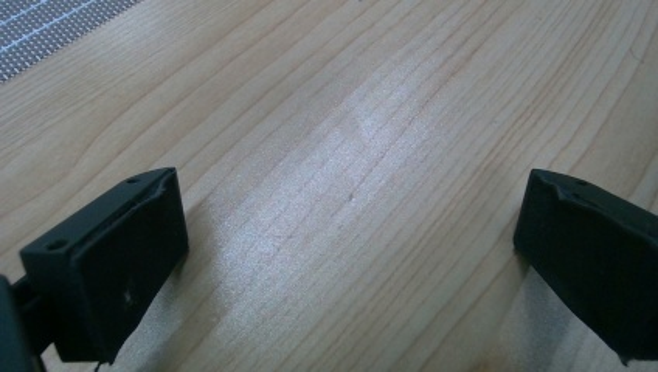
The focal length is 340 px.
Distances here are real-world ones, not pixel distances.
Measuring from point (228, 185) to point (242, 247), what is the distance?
0.020 metres

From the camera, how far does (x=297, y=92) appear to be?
11.7 cm

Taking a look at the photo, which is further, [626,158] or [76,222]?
[626,158]

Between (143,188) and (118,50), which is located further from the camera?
(118,50)

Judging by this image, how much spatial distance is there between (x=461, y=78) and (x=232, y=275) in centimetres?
10.2

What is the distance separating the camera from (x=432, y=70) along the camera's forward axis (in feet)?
0.399

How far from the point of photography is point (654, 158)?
0.357 ft

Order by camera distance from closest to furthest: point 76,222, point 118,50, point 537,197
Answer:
point 76,222 → point 537,197 → point 118,50

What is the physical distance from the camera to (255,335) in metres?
0.088

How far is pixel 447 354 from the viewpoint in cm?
8.7

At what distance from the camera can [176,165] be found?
0.348ft

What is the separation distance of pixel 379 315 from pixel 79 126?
11.2cm

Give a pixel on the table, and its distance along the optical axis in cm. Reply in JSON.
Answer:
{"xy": [349, 117], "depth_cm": 11.4}

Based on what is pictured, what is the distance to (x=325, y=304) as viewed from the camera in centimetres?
9.1

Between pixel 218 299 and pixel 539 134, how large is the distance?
0.114 metres

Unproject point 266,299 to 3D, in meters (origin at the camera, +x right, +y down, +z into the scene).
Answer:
(-0.017, 0.031, 0.091)

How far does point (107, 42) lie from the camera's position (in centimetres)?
12.4

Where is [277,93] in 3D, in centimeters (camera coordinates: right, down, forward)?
(-1.8, -3.2, 11.7)
